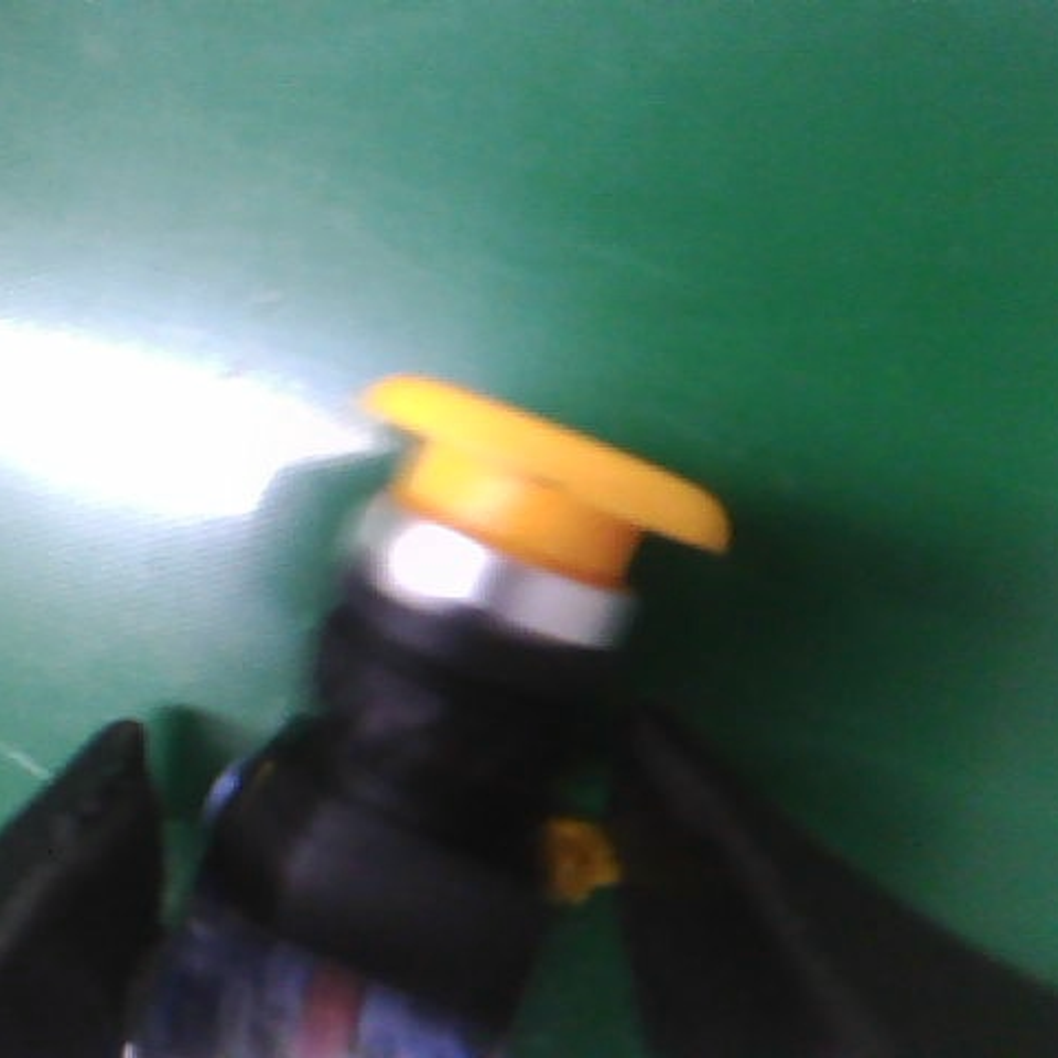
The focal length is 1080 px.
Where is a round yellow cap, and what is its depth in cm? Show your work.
Position in the image: (563, 501)
Endpoints: (509, 555), (563, 429)
Span in pixels = √((563 − 509)² + (555 − 429)²) = 137 px
Physical span ≈ 1.2 cm
Depth = focal length × physical span / span in pixels = 1080 × 1.2 / 137 = 9.5 cm
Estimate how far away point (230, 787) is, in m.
0.107
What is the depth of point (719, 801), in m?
0.092
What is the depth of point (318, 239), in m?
0.133
